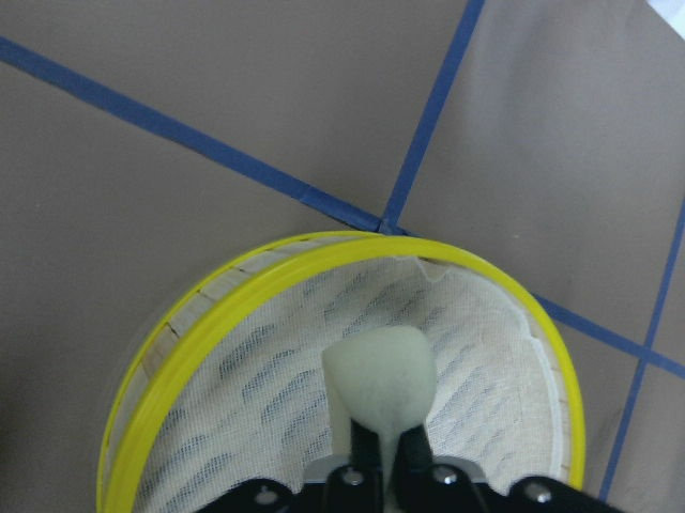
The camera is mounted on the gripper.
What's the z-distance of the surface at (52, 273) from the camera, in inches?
roughly 7.9 in
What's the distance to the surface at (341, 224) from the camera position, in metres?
roughly 0.256 m
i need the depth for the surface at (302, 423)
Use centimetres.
roughly 22.4 cm
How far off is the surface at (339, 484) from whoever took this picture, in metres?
roughly 0.111 m
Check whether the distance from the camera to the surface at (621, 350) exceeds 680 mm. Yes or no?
no
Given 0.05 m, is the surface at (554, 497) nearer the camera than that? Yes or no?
no
